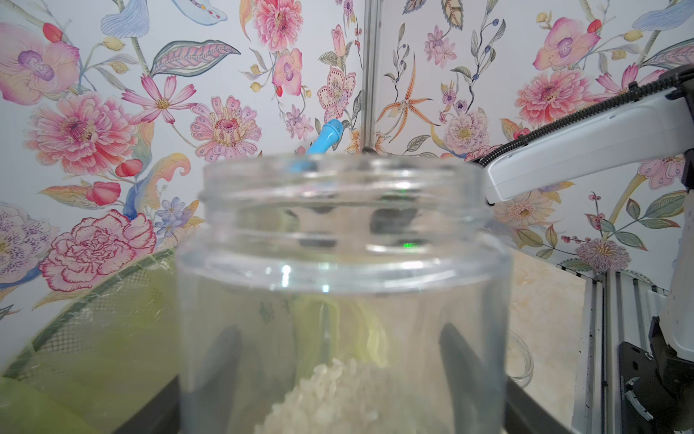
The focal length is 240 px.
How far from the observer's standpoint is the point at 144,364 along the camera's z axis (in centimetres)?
25.0

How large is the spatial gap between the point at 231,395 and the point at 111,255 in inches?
20.58

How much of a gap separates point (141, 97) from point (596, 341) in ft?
3.04

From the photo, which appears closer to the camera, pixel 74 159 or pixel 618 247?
pixel 74 159

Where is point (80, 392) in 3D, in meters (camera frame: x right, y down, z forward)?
(-0.219, 0.141, 0.201)

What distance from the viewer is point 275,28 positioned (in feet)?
1.74

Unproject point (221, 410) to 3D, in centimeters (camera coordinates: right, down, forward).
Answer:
(-4.1, 6.3, 8.2)

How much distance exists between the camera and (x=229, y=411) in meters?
0.09

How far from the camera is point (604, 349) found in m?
0.46

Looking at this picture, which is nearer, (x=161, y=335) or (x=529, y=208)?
(x=161, y=335)

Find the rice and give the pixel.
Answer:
(330, 394)

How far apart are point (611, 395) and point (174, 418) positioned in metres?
0.64

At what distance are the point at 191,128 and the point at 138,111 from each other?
0.267 feet

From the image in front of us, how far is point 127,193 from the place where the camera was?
1.418 ft

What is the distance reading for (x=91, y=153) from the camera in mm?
382

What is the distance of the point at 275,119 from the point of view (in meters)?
0.61

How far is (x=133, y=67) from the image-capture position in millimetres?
384

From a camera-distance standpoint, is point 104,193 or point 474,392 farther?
point 104,193
